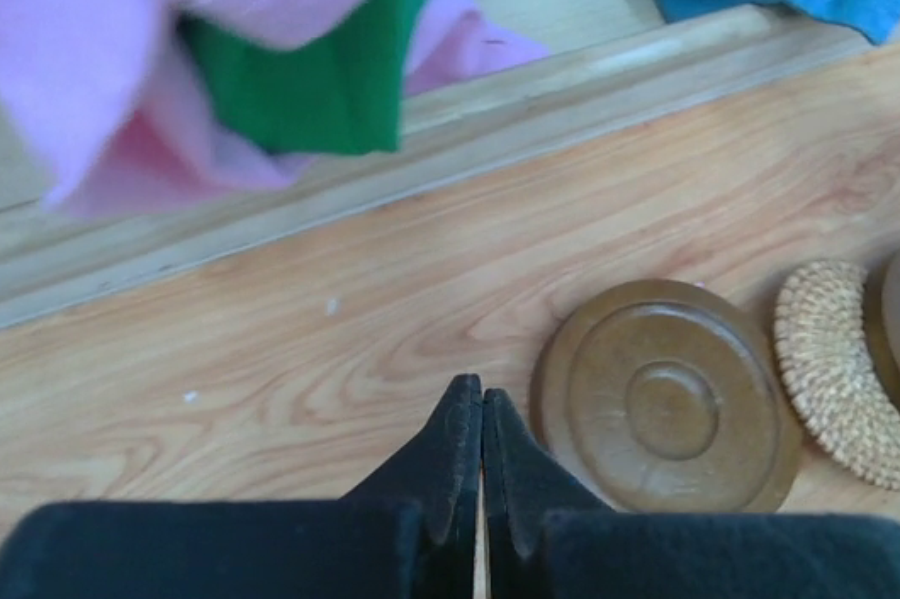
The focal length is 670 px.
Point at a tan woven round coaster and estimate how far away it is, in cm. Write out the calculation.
Location: (841, 403)
Endpoints: (801, 269), (890, 487)
Size in the image = sqrt((890 - 801)^2 + (487 - 269)^2) = 235 px
Real size ≈ 10.0 cm
Distance = focal length * real size / size in the image = 670 * 10.0 / 235 = 28.5 cm
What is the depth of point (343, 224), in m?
0.29
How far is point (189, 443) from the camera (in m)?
0.25
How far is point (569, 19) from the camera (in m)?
0.35
